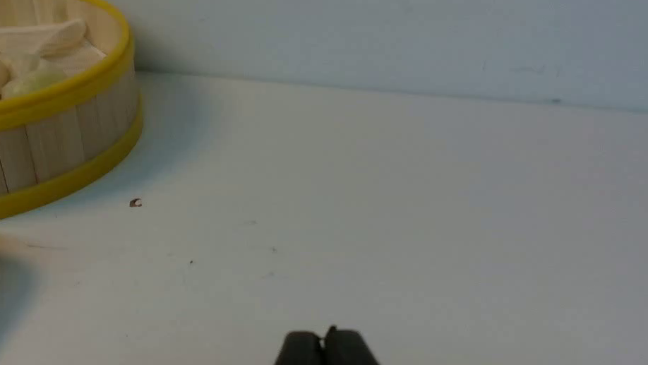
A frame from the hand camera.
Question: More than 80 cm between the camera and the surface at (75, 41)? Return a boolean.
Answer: false

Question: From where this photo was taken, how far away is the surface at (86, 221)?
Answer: 38.4 cm

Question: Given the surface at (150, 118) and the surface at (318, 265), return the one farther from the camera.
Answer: the surface at (150, 118)

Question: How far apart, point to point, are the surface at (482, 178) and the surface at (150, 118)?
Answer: 25.8 cm

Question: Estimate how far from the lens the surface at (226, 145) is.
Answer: 47.5 cm

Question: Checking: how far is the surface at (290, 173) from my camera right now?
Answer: 44.5 cm

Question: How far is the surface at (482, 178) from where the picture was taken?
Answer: 45.2 cm

